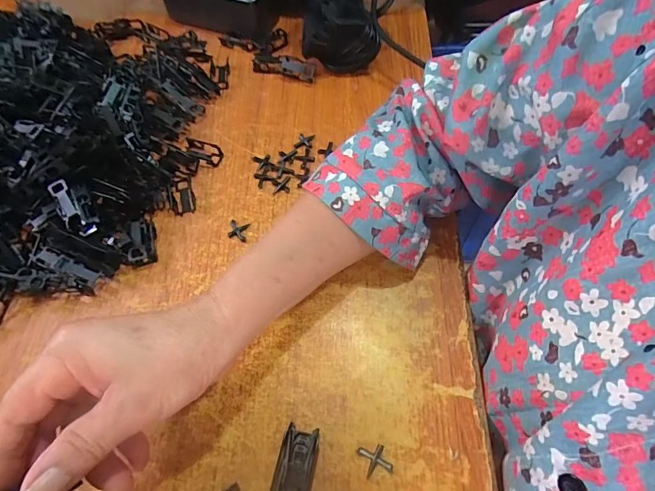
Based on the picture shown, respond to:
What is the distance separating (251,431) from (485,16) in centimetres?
103.7

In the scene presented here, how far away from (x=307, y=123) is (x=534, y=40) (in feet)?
0.76

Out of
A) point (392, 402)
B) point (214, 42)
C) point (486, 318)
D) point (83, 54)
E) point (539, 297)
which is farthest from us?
point (214, 42)

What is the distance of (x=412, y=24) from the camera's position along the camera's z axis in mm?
473

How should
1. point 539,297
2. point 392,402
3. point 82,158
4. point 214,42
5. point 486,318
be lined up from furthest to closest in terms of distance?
point 214,42
point 82,158
point 486,318
point 392,402
point 539,297

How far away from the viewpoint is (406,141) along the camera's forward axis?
0.27m

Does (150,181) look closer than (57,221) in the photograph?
No

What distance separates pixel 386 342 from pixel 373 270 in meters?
0.06

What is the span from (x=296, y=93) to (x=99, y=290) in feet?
0.89

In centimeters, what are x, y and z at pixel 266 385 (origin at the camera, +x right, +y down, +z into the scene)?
(-4.3, 9.9, 27.9)

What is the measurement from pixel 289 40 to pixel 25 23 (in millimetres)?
305

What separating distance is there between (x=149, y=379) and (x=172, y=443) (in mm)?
91

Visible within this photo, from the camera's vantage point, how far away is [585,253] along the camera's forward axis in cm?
19.8

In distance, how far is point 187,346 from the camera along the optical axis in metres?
0.21

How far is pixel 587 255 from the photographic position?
19.6 centimetres

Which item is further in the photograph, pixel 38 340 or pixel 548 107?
pixel 38 340

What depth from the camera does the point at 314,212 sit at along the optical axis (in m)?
0.26

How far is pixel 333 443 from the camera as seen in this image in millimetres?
259

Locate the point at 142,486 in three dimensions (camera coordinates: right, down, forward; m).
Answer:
(-0.117, 0.153, 0.251)

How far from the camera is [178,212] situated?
13.96 inches

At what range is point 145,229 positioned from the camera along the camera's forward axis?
0.34 metres

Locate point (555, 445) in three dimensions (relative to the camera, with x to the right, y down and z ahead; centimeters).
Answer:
(10.9, 9.6, 19.0)

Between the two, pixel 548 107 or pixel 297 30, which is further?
pixel 297 30
